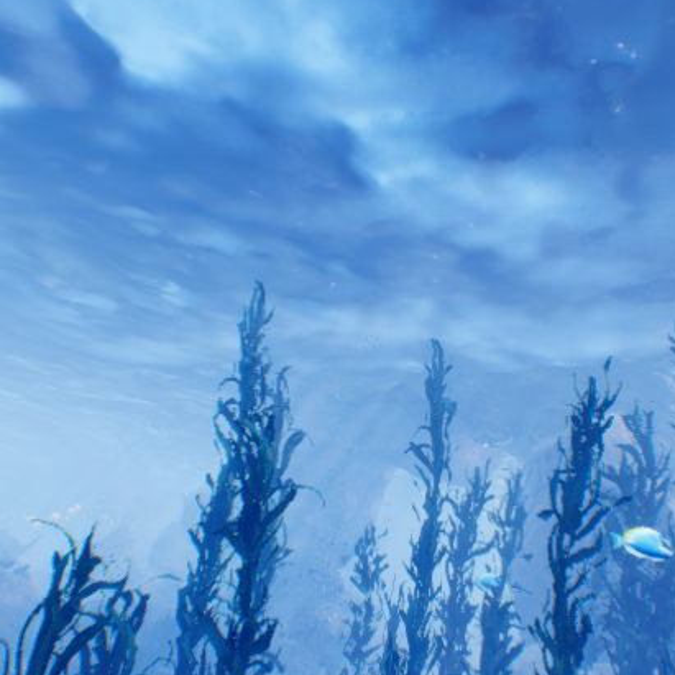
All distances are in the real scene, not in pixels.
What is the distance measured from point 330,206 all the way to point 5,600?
1426cm

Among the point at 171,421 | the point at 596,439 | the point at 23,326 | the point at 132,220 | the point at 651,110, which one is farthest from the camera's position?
the point at 171,421

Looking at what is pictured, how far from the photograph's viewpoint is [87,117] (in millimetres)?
12518

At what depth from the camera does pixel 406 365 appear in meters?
21.4

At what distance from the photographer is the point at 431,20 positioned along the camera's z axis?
8.86 m

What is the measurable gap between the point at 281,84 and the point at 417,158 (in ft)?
9.78

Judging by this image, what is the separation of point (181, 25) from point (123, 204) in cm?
620

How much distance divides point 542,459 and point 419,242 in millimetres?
8214

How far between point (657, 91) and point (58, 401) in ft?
127

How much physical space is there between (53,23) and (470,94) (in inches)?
293

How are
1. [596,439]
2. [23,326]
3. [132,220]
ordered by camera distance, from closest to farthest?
[596,439] < [132,220] < [23,326]

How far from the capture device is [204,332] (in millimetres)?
22099

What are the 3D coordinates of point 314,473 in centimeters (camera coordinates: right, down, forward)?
(-103, 674, 2516)

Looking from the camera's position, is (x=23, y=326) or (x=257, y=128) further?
(x=23, y=326)

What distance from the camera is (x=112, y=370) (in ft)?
95.2

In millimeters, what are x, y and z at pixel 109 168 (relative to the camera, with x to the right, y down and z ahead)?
(-5362, -3915, 13915)

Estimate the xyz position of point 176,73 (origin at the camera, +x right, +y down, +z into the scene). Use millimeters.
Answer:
(-2914, -4833, 10934)

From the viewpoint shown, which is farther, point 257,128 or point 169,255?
point 169,255

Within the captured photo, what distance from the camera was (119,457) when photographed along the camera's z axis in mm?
57427

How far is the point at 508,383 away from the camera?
1974 cm

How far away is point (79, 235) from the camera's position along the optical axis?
673 inches

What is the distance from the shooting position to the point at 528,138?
34.0 ft

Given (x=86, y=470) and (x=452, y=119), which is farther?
(x=86, y=470)
